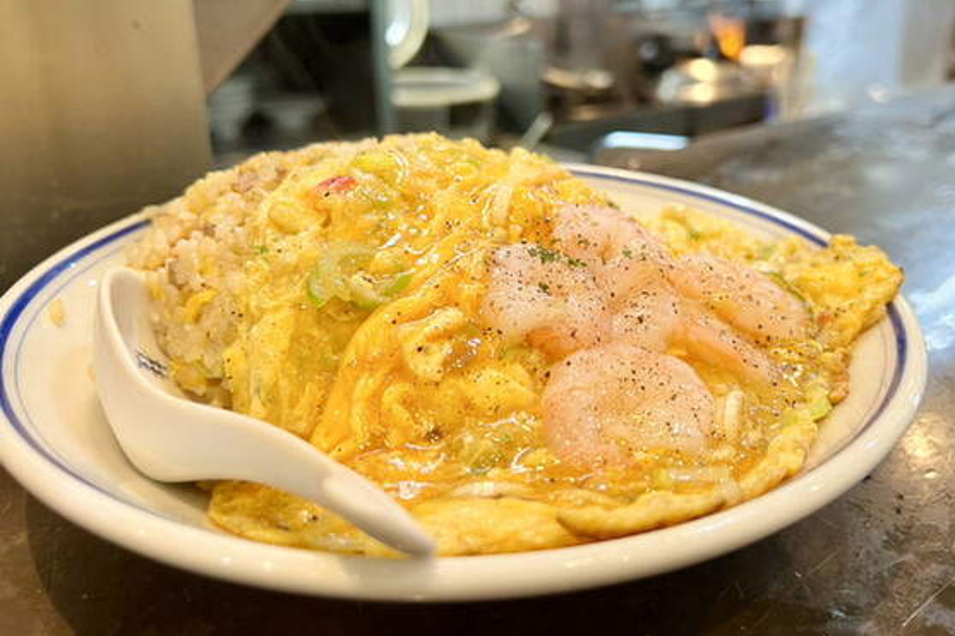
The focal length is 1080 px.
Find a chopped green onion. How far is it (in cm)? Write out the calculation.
Pixel: (355, 276)
Edges: (309, 275), (410, 278)
Apparent size = sqrt((410 - 309)**2 + (278 - 275)**2) = 101 px
Real size ~ 3.1 cm
Depth = focal length * real size / apparent size = 1080 * 3.1 / 101 = 33.1 cm
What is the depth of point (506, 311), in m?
0.33
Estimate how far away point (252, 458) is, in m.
0.27
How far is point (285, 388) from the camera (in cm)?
31.6
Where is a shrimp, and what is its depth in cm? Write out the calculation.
Pixel: (624, 407)
Edges: (542, 405), (715, 407)
Apparent size = sqrt((715 - 542)**2 + (407 - 405)**2) = 173 px
Real size ~ 5.1 cm
Depth = focal length * real size / apparent size = 1080 * 5.1 / 173 = 31.8 cm
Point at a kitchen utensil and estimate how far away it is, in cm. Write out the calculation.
Pixel: (216, 432)
Edges: (93, 347), (426, 556)
Apparent size = sqrt((426 - 93)**2 + (556 - 347)**2) = 393 px
Real size ~ 10.2 cm
Depth = focal length * real size / apparent size = 1080 * 10.2 / 393 = 28.0 cm
